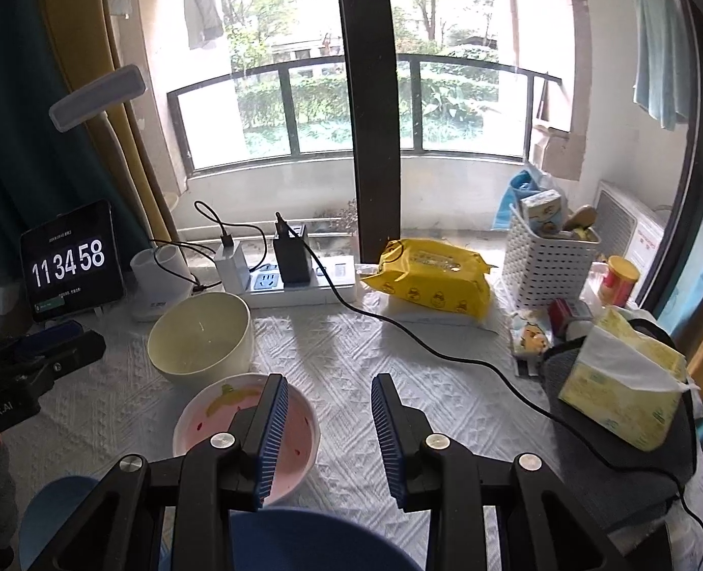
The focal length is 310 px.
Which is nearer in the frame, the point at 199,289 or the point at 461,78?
the point at 199,289

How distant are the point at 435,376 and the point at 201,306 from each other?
268 millimetres

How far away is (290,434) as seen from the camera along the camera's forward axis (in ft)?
0.804

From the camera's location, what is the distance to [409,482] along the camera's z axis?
0.067 m

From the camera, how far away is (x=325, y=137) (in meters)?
1.737

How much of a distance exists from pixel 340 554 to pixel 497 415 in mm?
192

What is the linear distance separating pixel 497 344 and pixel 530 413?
9.2 centimetres

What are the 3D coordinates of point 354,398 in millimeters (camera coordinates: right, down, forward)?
(4, 109, 291)

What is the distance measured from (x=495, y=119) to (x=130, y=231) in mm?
1972

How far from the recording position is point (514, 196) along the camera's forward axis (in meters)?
0.328

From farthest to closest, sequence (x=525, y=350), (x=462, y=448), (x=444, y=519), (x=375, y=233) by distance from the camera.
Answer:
1. (x=375, y=233)
2. (x=525, y=350)
3. (x=462, y=448)
4. (x=444, y=519)

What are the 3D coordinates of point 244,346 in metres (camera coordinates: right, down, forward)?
(-0.100, 0.057, 0.277)

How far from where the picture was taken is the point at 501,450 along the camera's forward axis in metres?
0.228

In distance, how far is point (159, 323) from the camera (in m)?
0.297

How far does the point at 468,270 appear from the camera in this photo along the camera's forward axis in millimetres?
337

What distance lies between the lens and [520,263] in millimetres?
333

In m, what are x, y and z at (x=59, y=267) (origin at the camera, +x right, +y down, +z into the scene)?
(-0.505, -0.039, 0.369)

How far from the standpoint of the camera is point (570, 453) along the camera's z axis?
19.6 cm

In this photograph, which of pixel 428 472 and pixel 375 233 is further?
pixel 375 233

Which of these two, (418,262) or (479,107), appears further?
(479,107)

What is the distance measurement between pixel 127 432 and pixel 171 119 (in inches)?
79.56

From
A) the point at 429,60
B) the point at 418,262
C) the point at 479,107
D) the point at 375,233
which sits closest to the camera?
the point at 418,262

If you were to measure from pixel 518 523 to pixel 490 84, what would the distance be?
2068mm
